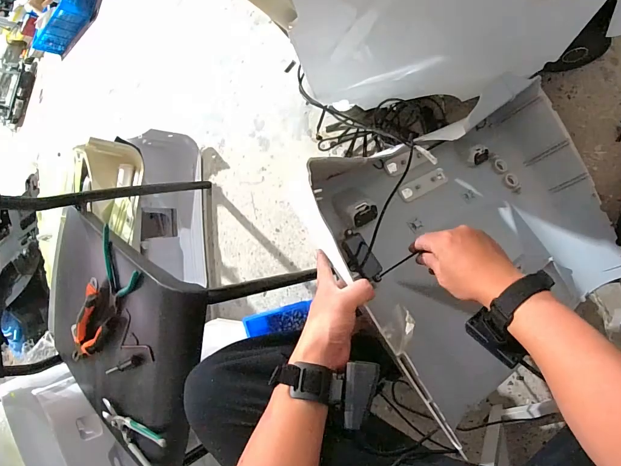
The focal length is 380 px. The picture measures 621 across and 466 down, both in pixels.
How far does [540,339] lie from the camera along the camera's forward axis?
0.873ft

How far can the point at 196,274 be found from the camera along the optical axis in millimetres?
1035

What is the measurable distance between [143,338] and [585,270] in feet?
2.459

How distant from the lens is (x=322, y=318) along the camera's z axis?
360 millimetres

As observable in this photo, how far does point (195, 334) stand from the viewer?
0.469 m

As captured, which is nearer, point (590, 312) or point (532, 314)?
point (532, 314)

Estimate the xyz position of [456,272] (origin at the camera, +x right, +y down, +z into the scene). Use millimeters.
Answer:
(144, 39, 350)

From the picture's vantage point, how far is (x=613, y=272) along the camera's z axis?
0.509 metres

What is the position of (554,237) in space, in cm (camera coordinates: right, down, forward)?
(43.9, 0.2, 57.7)

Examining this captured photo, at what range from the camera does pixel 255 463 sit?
0.291 metres

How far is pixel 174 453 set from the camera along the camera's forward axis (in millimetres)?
501

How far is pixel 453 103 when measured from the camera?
2.286 ft

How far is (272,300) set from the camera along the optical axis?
926mm

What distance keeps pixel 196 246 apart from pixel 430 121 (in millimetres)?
712

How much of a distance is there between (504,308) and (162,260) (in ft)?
3.157

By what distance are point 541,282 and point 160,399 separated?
0.518 metres

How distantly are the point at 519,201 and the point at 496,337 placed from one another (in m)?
0.386

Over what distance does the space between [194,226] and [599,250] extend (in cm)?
99.6

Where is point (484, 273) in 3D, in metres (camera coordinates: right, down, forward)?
(0.166, 0.038, 0.329)
